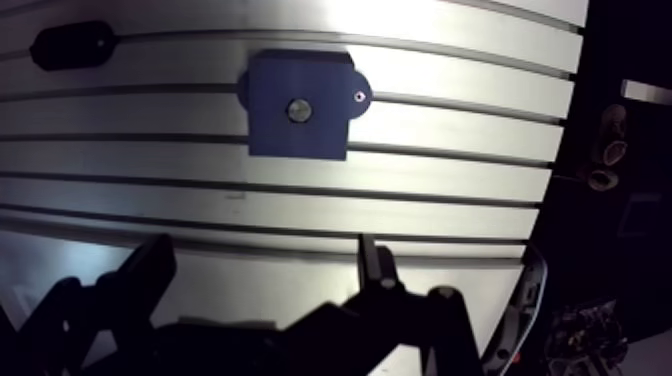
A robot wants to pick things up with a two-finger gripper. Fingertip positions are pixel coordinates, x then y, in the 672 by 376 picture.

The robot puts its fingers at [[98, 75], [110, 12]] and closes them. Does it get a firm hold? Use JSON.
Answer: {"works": false, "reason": "off_balance"}

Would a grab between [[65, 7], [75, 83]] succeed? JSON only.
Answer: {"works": true}

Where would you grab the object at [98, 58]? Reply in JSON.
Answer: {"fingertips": [[71, 14], [73, 77]]}

